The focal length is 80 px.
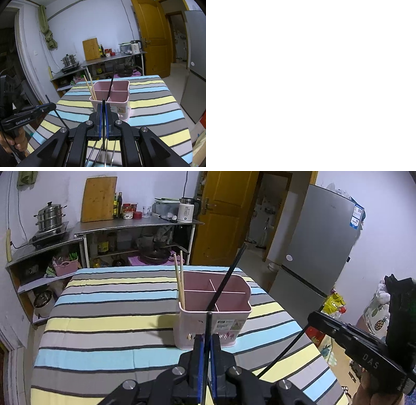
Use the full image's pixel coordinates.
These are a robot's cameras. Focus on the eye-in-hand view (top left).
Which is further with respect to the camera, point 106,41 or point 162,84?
point 106,41

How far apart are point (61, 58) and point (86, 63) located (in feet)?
2.301

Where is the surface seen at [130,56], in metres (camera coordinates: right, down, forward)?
(0.541, -0.535, 1.515)

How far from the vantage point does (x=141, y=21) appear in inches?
43.84

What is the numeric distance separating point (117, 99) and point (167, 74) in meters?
2.097

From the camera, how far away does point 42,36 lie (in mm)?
1144

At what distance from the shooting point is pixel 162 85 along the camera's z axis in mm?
422

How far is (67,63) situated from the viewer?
1.398 metres

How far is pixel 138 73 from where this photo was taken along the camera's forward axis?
1.468 m

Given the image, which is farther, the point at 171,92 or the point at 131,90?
the point at 171,92

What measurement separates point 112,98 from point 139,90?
21.6cm

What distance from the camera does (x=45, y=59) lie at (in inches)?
50.45

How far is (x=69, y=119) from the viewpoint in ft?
1.235

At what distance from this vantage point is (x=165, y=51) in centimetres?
137.2

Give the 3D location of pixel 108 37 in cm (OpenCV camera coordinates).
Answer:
(11.0, -95.1, 154.7)
